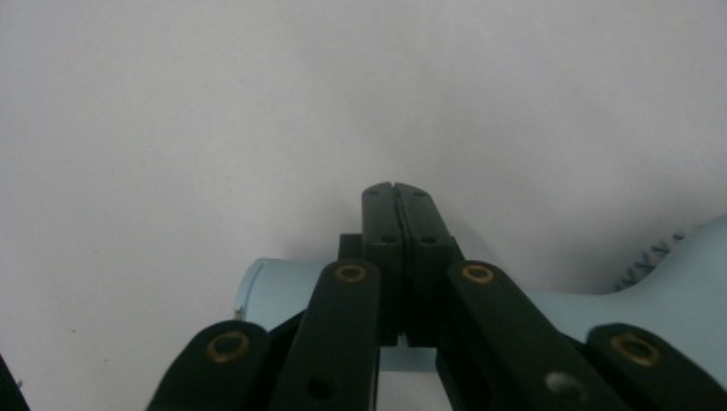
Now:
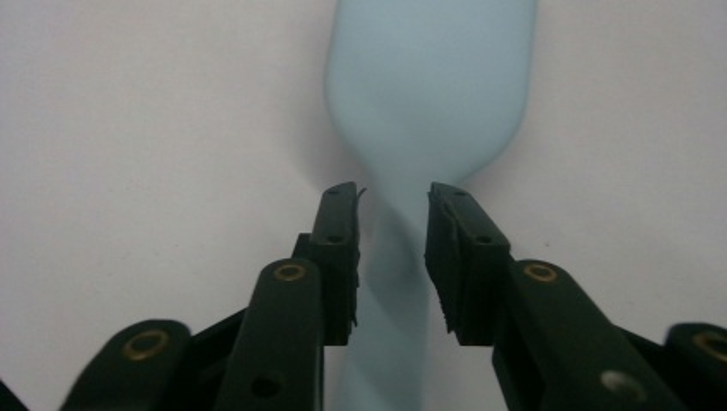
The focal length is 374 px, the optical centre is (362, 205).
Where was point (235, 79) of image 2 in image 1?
hidden
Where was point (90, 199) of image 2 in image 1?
hidden
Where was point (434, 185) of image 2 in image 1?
moved
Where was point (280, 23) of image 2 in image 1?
[513, 159]
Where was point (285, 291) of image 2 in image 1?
on the gripper
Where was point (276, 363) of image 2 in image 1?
on the gripper
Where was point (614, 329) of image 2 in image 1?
on the gripper
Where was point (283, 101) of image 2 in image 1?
hidden
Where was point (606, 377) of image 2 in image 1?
on the gripper
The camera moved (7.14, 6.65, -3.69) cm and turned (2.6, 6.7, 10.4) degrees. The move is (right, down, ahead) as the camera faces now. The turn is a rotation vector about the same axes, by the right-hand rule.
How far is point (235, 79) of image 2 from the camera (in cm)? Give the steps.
Match in image 1: hidden, so can't triangulate
Estimated depth ≈ 16.4 cm
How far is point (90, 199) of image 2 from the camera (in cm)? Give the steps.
Match in image 1: hidden, so can't triangulate
Estimated depth ≈ 15.2 cm
